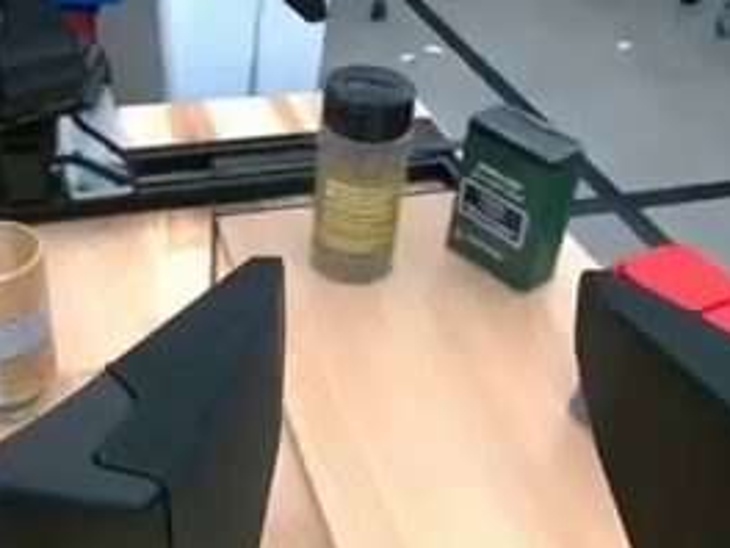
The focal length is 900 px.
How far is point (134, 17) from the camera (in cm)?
266.0
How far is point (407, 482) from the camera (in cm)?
36.0
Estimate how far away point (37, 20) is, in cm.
63.1
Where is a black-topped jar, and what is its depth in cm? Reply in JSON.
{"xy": [369, 92], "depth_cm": 42.3}
